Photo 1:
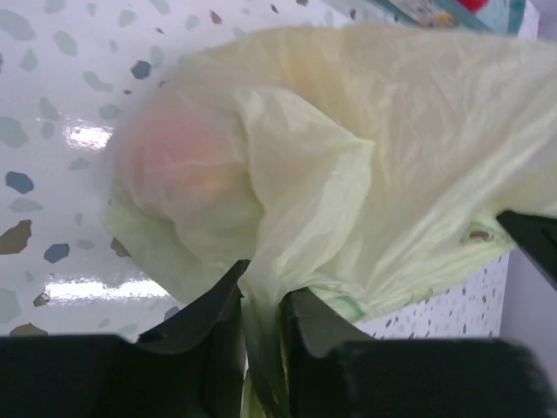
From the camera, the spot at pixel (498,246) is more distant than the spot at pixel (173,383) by 9.8 in.
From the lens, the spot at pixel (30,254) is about 8.7 in away.
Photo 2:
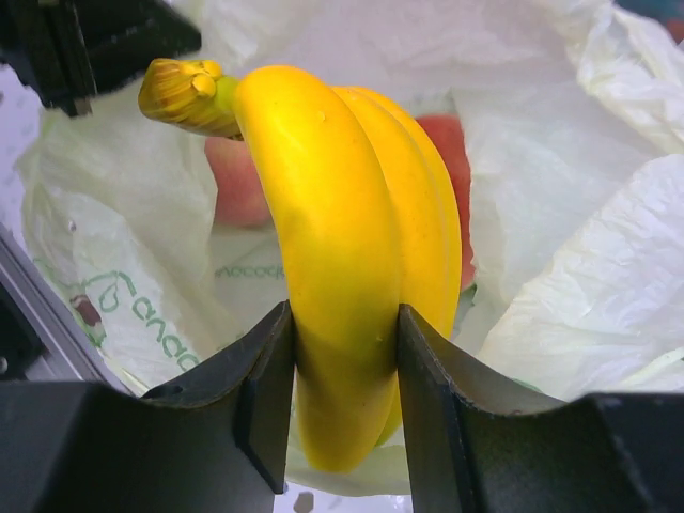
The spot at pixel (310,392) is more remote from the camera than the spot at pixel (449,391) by 2.5 in.
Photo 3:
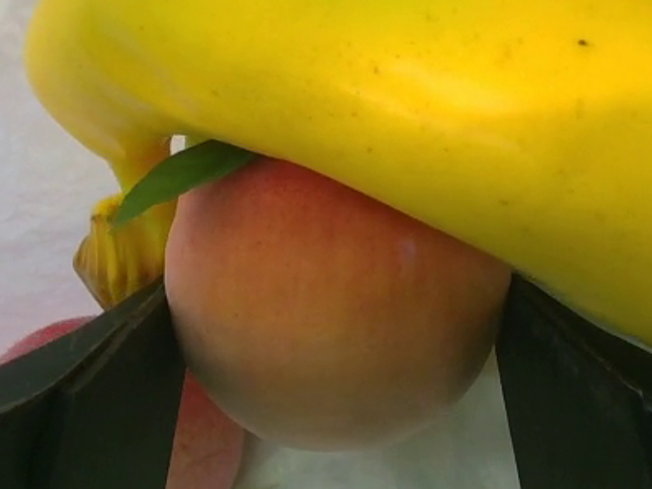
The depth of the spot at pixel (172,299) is 4.9 in.
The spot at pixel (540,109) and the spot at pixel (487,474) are 4.7 in apart.
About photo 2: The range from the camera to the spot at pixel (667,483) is 1.2 in.
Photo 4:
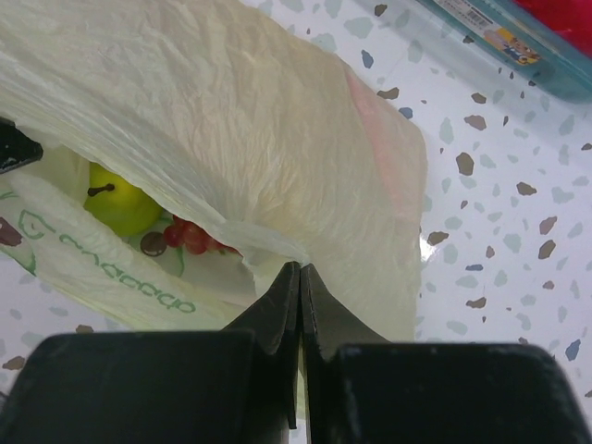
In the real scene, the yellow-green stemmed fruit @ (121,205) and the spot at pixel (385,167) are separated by 8.3 in, point to point.
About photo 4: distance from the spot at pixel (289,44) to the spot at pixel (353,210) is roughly 5.8 in
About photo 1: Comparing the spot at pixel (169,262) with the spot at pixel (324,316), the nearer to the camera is the spot at pixel (324,316).
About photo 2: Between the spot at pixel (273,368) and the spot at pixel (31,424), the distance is 2.6 in.
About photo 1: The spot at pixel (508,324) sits 28.5 in from the camera.
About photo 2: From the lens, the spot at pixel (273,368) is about 3.8 in away.
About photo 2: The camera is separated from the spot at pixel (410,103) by 14.5 in.
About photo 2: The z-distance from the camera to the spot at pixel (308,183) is 4.6 in.
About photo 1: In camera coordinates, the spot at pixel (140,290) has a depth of 10.5 in.
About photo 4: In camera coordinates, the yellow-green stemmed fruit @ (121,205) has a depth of 10.6 in.
